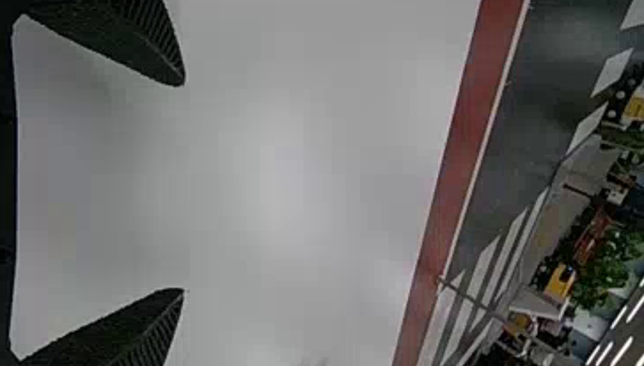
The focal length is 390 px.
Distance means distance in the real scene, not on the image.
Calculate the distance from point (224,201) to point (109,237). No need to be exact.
7 cm

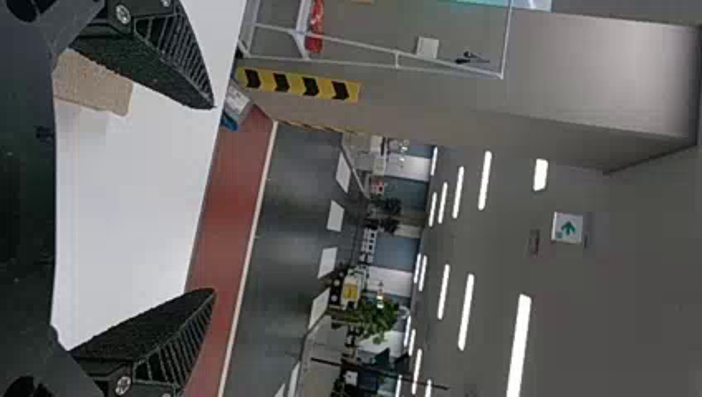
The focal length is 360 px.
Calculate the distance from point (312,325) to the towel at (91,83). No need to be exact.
690 cm

